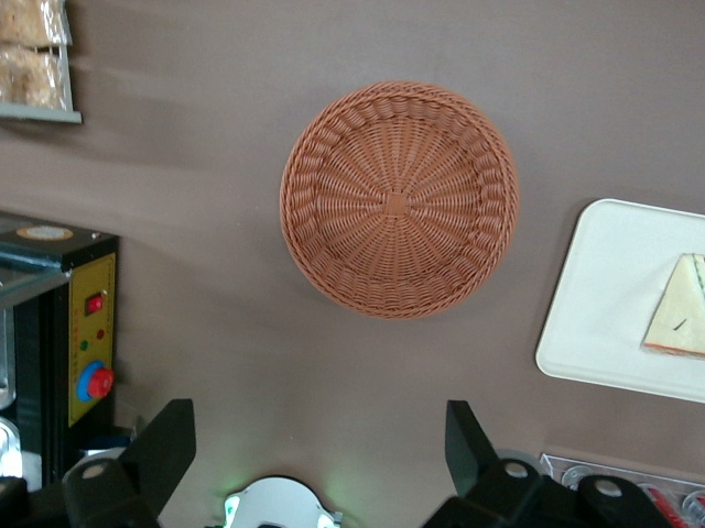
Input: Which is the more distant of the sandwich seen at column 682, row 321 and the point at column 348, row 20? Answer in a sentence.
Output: For the sandwich seen at column 682, row 321 versus the point at column 348, row 20, the deeper object is the sandwich seen at column 682, row 321.
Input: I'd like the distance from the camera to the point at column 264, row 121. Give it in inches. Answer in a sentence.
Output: From the lens, the point at column 264, row 121 is about 22.0 inches away.
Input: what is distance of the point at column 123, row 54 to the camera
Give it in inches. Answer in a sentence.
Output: The camera is separated from the point at column 123, row 54 by 21.5 inches.
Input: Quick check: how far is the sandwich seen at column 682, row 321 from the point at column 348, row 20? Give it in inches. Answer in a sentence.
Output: The sandwich seen at column 682, row 321 and the point at column 348, row 20 sit about 24.0 inches from each other.
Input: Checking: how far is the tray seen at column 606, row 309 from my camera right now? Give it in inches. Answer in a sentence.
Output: The camera depth at the tray seen at column 606, row 309 is 23.7 inches.
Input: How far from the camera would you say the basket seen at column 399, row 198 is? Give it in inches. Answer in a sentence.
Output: The camera's distance to the basket seen at column 399, row 198 comes out to 22.1 inches.
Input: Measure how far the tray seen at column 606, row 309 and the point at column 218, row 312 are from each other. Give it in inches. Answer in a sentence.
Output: The distance from the tray seen at column 606, row 309 to the point at column 218, row 312 is 22.1 inches.
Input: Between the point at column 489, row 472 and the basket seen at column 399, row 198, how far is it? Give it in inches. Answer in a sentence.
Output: A string stretched from the basket seen at column 399, row 198 to the point at column 489, row 472 would measure 18.8 inches.
